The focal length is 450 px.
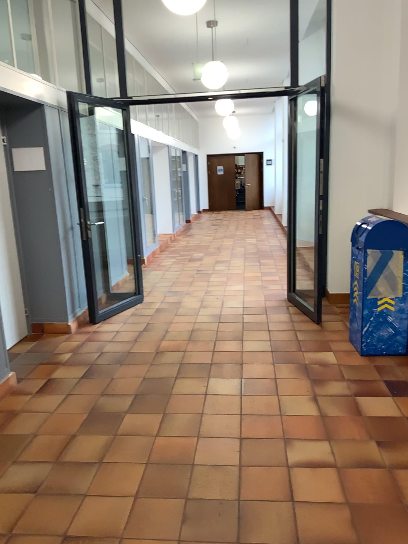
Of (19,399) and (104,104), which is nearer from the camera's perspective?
(19,399)

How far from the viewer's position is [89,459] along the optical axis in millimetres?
2436

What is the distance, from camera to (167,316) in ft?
15.7

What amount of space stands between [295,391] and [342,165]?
2.81 meters

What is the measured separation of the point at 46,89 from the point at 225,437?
330 cm

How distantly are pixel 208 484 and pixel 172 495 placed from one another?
19 centimetres

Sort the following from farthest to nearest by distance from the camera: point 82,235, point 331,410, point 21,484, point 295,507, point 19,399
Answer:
1. point 82,235
2. point 19,399
3. point 331,410
4. point 21,484
5. point 295,507

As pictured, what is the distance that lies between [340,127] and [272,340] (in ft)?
8.11

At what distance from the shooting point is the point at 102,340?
420 cm

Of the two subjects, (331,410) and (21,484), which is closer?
(21,484)

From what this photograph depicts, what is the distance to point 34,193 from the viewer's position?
165 inches

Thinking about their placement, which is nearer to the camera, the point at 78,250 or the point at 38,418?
the point at 38,418

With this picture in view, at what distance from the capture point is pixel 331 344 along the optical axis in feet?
12.7

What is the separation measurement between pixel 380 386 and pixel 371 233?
1.11 metres

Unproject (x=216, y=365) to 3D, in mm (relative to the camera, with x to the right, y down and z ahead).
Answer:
(108, 786, 3566)

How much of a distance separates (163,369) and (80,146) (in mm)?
2355

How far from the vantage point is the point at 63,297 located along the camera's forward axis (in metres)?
4.42

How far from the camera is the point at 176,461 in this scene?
7.86 feet

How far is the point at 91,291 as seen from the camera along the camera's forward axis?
478 centimetres

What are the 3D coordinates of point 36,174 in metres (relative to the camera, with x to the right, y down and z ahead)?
(-1.54, -0.85, 4.16)

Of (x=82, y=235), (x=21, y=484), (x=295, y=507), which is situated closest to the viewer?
(x=295, y=507)

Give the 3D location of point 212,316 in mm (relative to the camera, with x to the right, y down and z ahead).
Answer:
(98, 528, 4711)

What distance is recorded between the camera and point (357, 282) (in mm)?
3570
